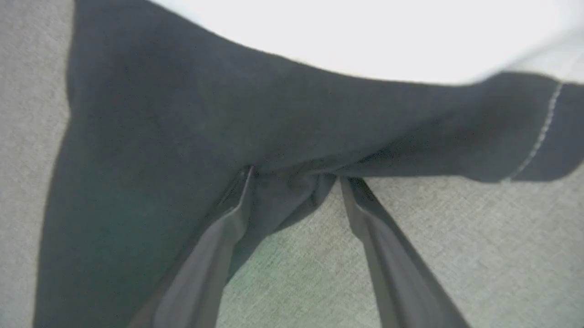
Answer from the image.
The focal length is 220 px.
In this picture, how far from the camera is the spot at (456,233)? Tell me briefly.
About 9.9 centimeters from the camera.

In this picture, how far from the camera is the spot at (348,265)? Tell me briefly.
About 10.8 centimeters from the camera.

In this picture, how far from the camera is the spot at (493,266)? Tell me briefly.
About 10.3 centimeters from the camera.

In this picture, how far from the camera is the spot at (505,237)? Tell me briefly.
About 9.8 centimeters from the camera.

In this picture, how far from the camera is the spot at (228,297)? Tell me briefly.
About 11.9 centimeters from the camera.

In this picture, how far from the camera is the spot at (497,257)? Tell me briefly.
About 10.1 centimeters from the camera.

Could you work out the distance between the spot at (497,257) and the spot at (348,265)? Tell me briefly.
approx 7.1 centimeters

how far away is the spot at (316,273) from the camera in this shot
Answer in a sentence.
The spot at (316,273) sits about 11.1 centimeters away.

